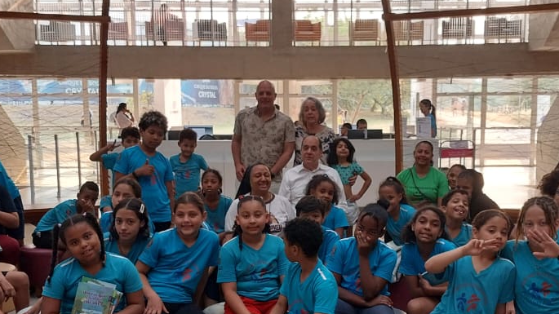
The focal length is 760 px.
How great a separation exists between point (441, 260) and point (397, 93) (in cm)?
476

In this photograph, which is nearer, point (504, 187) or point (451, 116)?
point (504, 187)

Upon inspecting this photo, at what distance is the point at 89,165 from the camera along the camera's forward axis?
967cm

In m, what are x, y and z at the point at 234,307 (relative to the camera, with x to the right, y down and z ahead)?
(-0.24, 0.80, 3.98)

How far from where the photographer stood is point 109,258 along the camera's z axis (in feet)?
12.9

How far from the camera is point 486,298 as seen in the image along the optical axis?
12.3 ft

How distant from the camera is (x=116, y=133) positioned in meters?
16.9

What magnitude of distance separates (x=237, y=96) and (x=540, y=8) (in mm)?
13144

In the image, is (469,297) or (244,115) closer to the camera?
(469,297)

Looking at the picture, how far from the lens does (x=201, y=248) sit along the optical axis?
445 cm

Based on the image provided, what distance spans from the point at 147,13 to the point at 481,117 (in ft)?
26.5

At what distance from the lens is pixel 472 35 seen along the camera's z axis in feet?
54.4

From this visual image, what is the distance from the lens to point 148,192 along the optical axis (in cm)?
627

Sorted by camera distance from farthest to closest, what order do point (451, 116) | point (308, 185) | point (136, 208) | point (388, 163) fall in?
1. point (451, 116)
2. point (388, 163)
3. point (308, 185)
4. point (136, 208)

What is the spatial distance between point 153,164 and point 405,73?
244 inches

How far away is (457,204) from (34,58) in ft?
46.2

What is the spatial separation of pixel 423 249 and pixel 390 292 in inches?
20.0

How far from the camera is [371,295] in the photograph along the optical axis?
4262mm

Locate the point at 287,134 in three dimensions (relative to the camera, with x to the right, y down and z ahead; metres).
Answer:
(0.07, -0.19, 6.67)

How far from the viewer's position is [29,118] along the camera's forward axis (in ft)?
36.0

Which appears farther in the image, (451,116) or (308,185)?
(451,116)

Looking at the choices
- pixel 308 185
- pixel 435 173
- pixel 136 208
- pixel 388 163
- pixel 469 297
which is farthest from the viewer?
pixel 388 163

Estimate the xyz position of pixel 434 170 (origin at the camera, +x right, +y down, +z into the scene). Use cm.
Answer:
(135, 11, 654)
